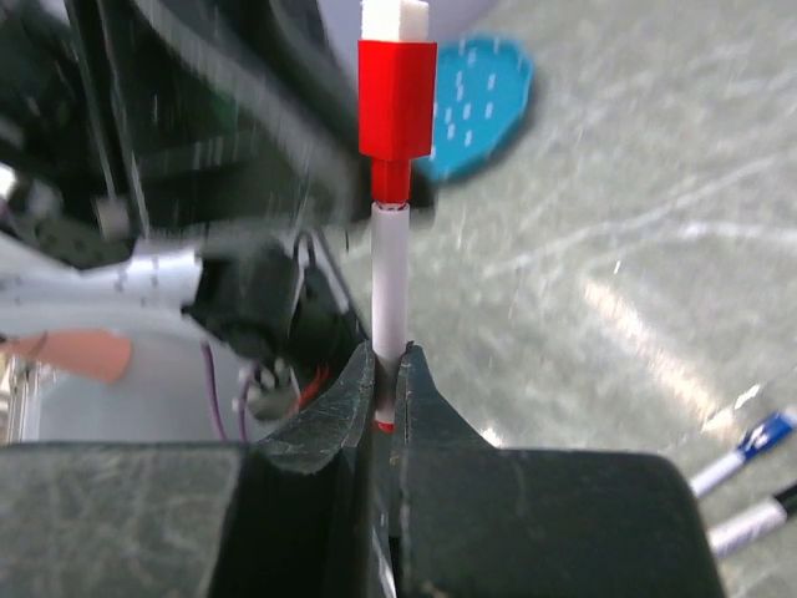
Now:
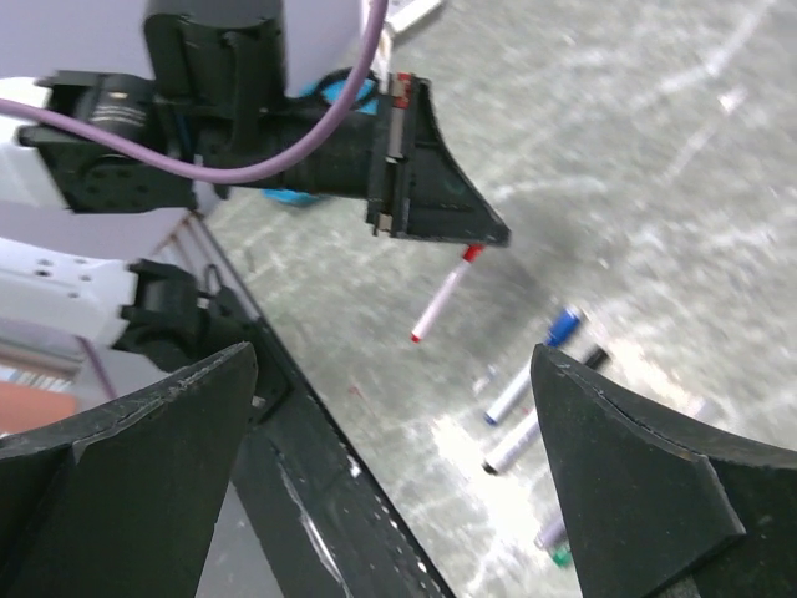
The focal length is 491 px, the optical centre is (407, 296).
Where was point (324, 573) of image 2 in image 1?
out of view
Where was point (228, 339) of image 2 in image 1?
[314, 334]
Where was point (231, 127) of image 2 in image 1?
moved
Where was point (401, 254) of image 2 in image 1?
[541, 277]
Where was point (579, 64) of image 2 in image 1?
out of view
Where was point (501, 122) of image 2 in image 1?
[698, 137]
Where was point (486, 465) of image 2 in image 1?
hidden
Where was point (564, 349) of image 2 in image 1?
[763, 459]
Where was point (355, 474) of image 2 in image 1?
hidden
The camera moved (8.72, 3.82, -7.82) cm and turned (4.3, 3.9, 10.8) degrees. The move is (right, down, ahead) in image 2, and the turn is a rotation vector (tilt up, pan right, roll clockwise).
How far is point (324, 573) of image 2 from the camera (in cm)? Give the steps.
In image 1: out of view, so can't triangulate
Depth by eye ≈ 39.5 cm
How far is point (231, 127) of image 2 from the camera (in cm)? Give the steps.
In image 1: it moved, so can't triangulate
Depth by eye ≈ 28.1 cm
